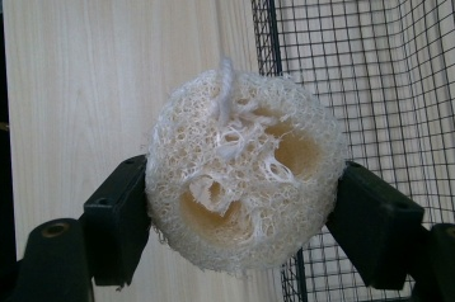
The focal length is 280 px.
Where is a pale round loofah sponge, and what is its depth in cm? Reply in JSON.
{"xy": [247, 164], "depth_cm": 6.8}
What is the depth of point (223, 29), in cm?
27.2
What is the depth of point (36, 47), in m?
0.27
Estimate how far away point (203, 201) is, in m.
0.07
